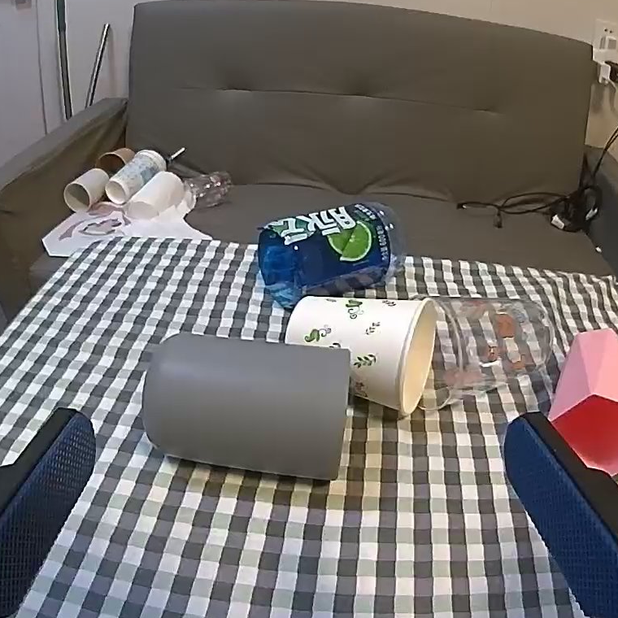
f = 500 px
In the picture, if the smooth gray cup at <237, 403> slid a little to the left, would the sideways gap between the smooth gray cup at <237, 403> and the white paper cup at <387, 337> widen?
yes
If the two were slid sideways, each keeping its distance from the camera, until they overlapped in the picture, which of the blue-labelled bottle at <337, 249> or the smooth gray cup at <237, 403> would be partly hidden?
the blue-labelled bottle
Relative to the smooth gray cup at <237, 403>, does the blue-labelled bottle at <337, 249> belong to the background or the foreground of the shot?
the background
If the gripper were lined up over the smooth gray cup at <237, 403> but meant to reach the blue-labelled bottle at <337, 249>, which way should it shift in the image, right or left?
right
